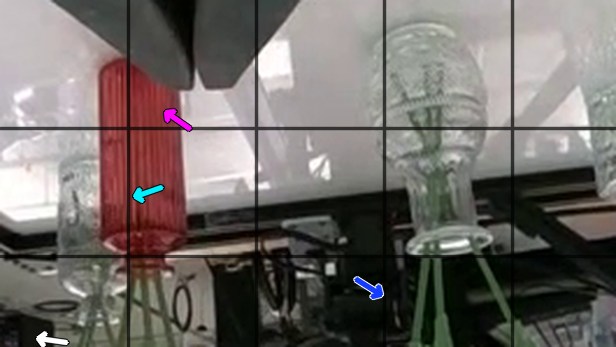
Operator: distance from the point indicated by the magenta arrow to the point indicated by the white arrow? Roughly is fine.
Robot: 5033mm.
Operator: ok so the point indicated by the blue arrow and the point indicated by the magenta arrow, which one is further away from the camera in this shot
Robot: The point indicated by the blue arrow.
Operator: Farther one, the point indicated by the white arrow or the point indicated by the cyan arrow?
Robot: The point indicated by the white arrow.
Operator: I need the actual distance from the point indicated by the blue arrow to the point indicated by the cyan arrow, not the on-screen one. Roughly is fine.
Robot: 360mm.
